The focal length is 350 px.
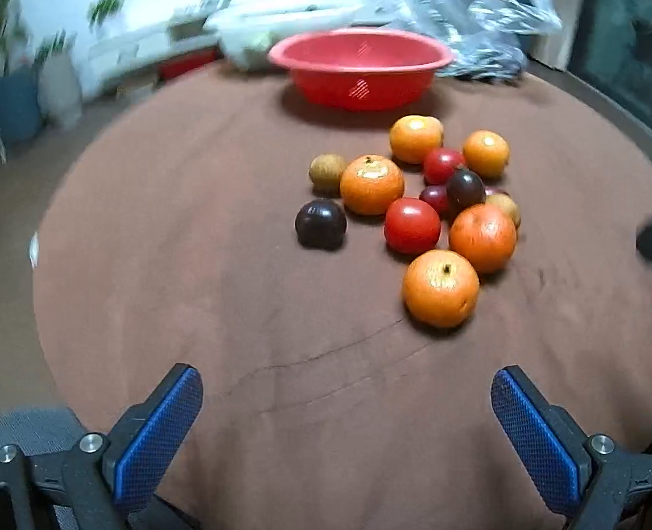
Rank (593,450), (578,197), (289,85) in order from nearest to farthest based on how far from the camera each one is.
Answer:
(593,450), (578,197), (289,85)

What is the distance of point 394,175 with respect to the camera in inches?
8.11

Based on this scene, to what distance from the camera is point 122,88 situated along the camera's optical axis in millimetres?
1744

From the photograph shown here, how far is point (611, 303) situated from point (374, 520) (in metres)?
0.183

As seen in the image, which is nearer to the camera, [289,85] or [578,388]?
[578,388]

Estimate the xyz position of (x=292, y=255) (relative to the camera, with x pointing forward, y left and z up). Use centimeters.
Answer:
(20.5, 2.0, 0.6)

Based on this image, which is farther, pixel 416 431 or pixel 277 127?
pixel 277 127

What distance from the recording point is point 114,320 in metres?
0.182

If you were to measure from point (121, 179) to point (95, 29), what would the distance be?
2119 millimetres

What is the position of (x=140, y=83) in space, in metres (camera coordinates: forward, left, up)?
(1.756, 1.171, 1.125)

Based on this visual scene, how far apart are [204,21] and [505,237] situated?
2.253 metres

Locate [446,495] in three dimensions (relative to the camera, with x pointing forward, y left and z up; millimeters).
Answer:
(113, -47, -93)

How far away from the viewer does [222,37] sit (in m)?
0.397

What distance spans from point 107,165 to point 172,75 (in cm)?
196.7

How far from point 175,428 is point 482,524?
0.121 meters

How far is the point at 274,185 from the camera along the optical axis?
0.823ft

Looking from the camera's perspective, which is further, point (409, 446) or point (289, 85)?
point (289, 85)

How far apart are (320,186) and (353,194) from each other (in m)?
0.033

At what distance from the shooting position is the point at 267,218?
0.749 ft

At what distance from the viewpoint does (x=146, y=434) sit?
2.80 inches

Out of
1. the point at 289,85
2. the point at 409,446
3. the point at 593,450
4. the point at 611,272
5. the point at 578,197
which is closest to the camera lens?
the point at 593,450

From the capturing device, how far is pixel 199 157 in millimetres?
290

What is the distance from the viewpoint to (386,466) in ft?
0.410
